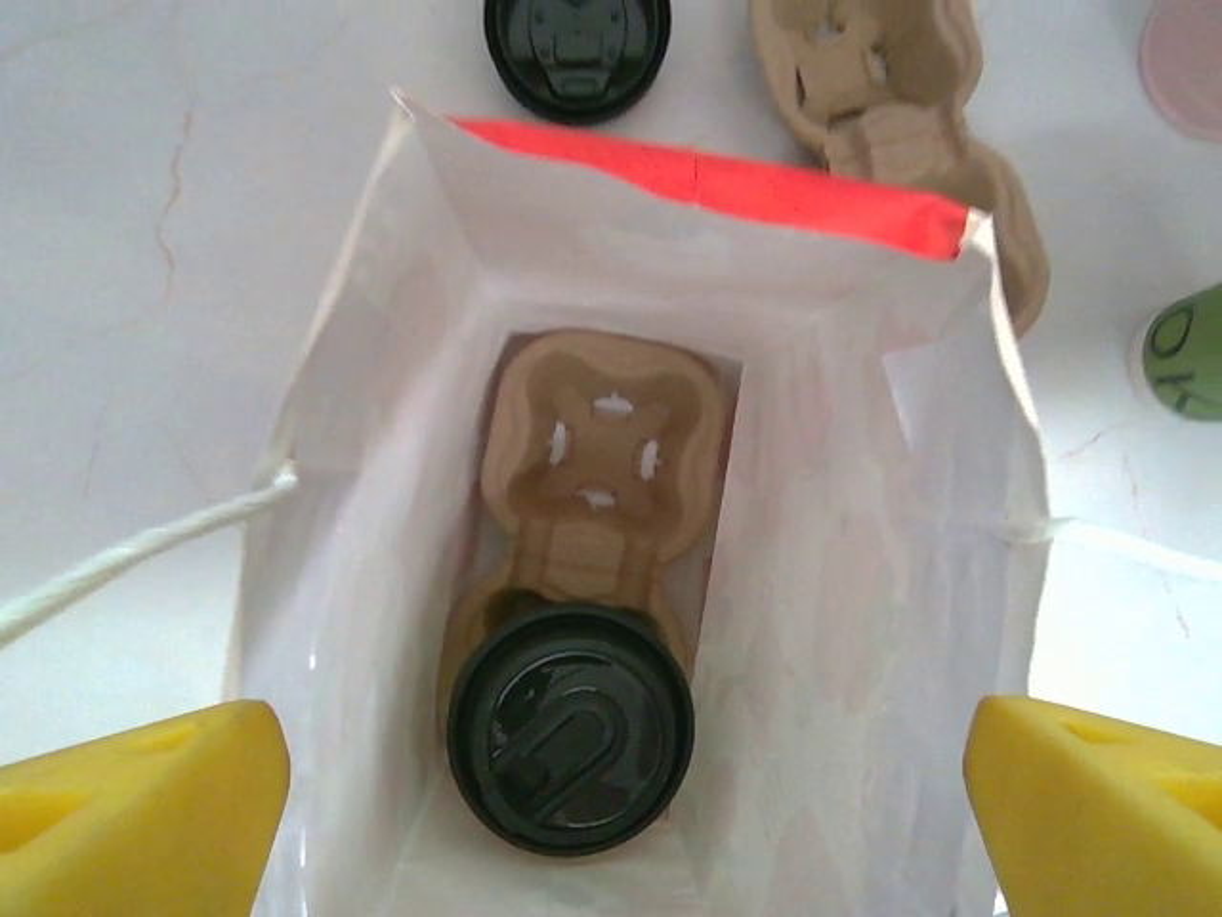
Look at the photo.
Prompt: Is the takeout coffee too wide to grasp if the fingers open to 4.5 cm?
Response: Yes.

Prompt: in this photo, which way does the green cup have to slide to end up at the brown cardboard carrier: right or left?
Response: Left.

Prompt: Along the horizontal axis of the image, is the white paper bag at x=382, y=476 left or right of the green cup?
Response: Left.

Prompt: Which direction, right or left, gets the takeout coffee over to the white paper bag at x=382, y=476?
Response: Left.

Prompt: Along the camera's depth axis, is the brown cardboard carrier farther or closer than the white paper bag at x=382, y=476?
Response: Farther.

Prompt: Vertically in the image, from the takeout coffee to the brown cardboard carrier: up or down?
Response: Up.

